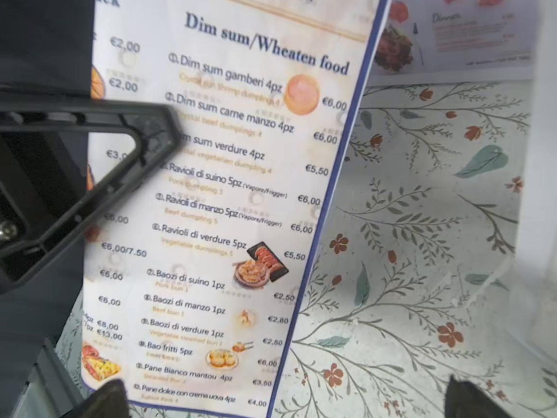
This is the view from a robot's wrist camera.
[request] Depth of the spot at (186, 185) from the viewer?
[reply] about 136 mm
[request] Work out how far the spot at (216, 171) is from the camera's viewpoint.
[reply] about 135 mm
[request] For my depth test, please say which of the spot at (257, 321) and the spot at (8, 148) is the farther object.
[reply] the spot at (257, 321)
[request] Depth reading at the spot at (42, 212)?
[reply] about 130 mm
